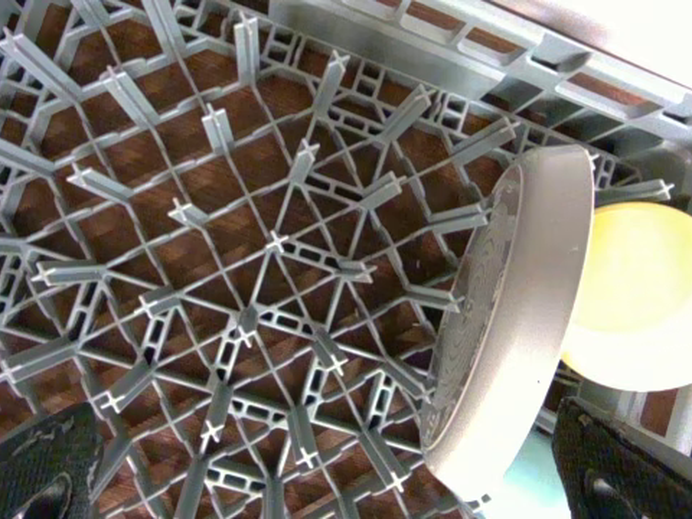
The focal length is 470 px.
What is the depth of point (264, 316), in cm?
33.1
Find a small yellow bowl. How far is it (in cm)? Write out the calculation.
Location: (665, 310)
Edge pixels: (644, 390), (687, 215)
Apparent size = √((687 - 644)² + (390 - 215)²) = 180 px
Actual size ≈ 10.3 cm
Depth = focal length × actual size / apparent size = 470 × 10.3 / 180 = 26.9 cm
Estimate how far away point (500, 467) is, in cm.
18.2
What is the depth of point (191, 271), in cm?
32.9
